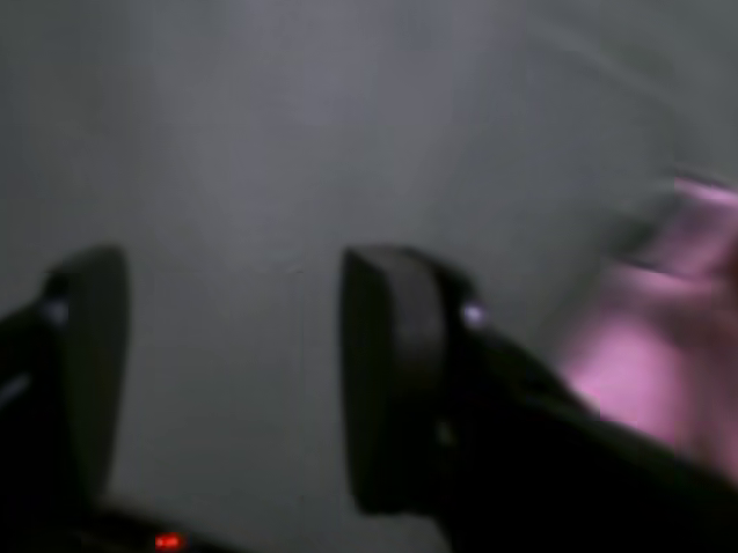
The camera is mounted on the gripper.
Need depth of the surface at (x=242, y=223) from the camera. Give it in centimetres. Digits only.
20.9
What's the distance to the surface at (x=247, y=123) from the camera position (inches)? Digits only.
8.6
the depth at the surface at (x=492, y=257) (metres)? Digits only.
0.236
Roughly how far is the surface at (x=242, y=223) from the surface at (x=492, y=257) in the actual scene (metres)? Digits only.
0.089
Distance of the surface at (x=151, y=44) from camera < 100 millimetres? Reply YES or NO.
NO
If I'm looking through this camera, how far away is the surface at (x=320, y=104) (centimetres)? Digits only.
22.7
